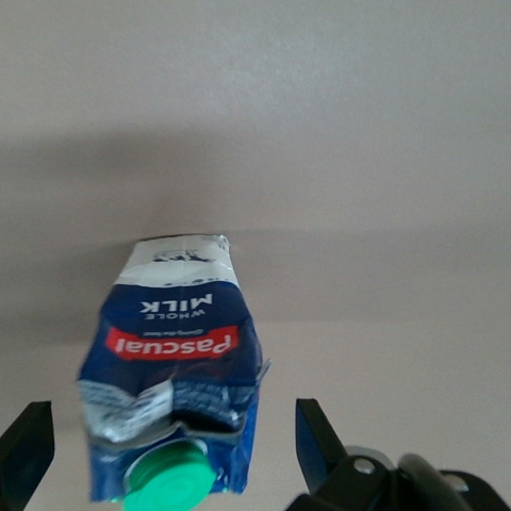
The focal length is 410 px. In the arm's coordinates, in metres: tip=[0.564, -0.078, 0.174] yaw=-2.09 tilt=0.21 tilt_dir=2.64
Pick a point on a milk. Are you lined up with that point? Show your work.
Milk: at (175, 357)
Where the gripper would land: (174, 407)
Error right in the image: about 0.001 m
Error up in the image: about 0.024 m
Image right, in the arm's axes = (cos(yaw), sin(yaw)) = (cos(-2.09), sin(-2.09)) = (-0.496, -0.868)
Image up, in the arm's axes = (-sin(yaw), cos(yaw)) = (0.868, -0.496)
Move = error right * image right + error up * image up = 0.001 * (-0.496, -0.868) + 0.024 * (0.868, -0.496) = (0.020, -0.013) m
Goal = tip + move = (0.564, -0.078) + (0.020, -0.013) = (0.584, -0.091) m
Length of the move = sqrt(0.020^2 + (-0.013)^2) = 0.024 m
Lined up (within 0.02 m)? 0.024 >= 0.02, so no
